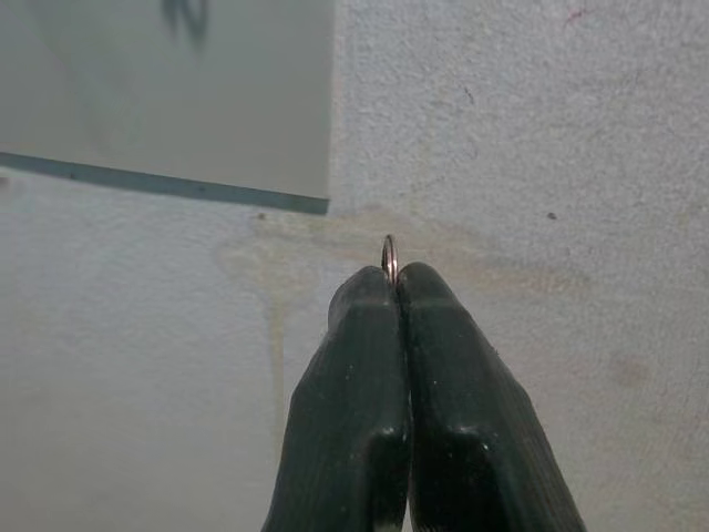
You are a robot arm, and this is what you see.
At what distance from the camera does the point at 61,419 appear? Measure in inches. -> 12.7 inches
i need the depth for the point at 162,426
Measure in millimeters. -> 292 millimeters
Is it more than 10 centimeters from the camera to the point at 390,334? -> nope
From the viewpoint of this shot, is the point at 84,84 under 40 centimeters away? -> yep
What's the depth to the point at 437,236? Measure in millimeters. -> 193 millimeters
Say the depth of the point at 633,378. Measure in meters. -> 0.189 meters
